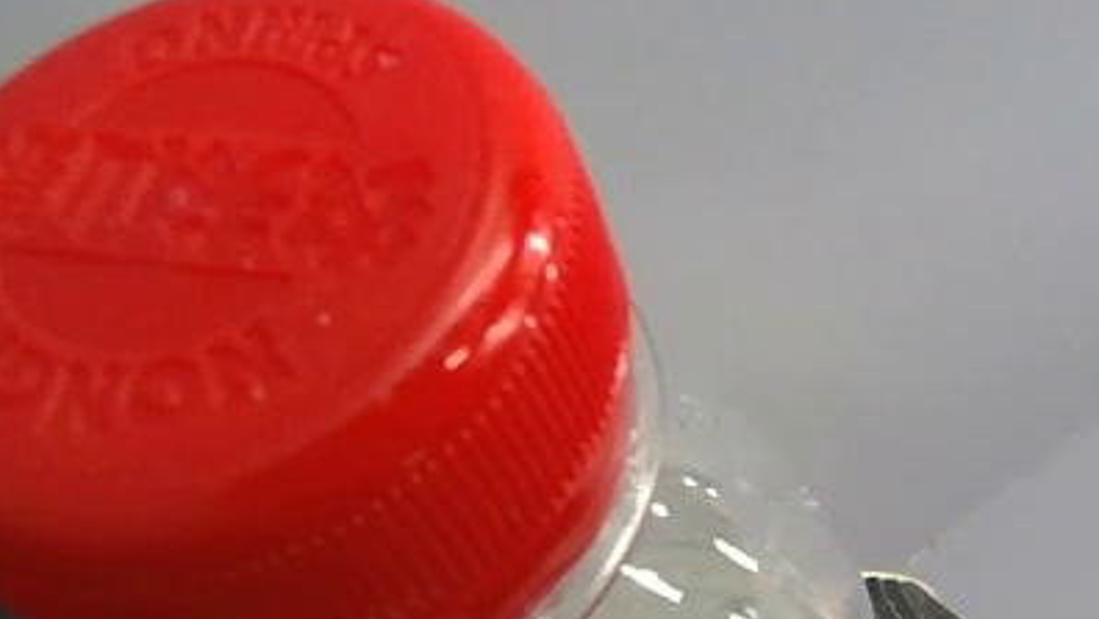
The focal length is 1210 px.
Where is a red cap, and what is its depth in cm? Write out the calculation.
Position in the image: (245, 315)
Endpoints: (7, 607), (533, 81)
Size in pixels = √((533 - 7)² + (607 - 81)²) = 744 px
True size ≈ 4.1 cm
Depth = focal length × true size / size in pixels = 1210 × 4.1 / 744 = 6.7 cm
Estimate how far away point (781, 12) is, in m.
0.509
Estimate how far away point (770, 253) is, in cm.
64.5
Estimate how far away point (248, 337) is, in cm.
6.3
